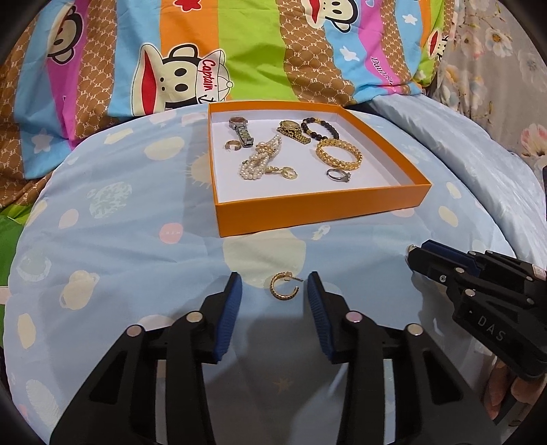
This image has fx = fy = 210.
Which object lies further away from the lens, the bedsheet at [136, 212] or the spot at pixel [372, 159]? spot at pixel [372, 159]
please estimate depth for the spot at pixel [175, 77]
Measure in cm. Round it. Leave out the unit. 30
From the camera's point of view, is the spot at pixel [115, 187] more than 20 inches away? no
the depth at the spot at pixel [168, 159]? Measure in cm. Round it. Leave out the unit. 20
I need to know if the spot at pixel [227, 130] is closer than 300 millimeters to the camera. yes
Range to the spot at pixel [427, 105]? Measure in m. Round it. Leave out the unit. 0.53
